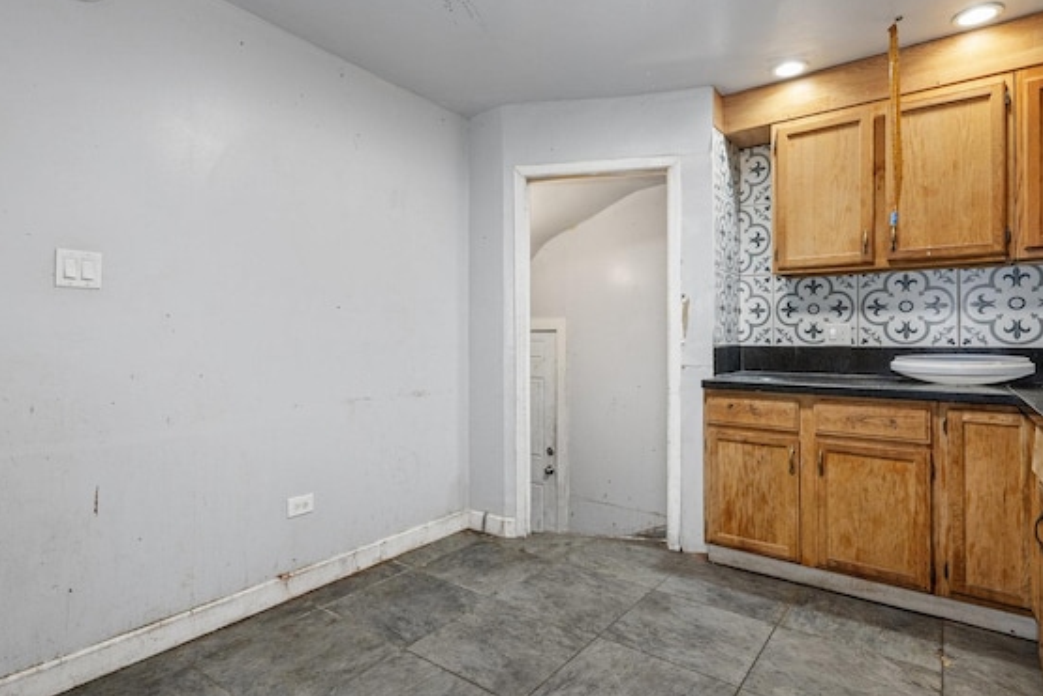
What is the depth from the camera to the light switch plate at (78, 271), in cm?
182.1
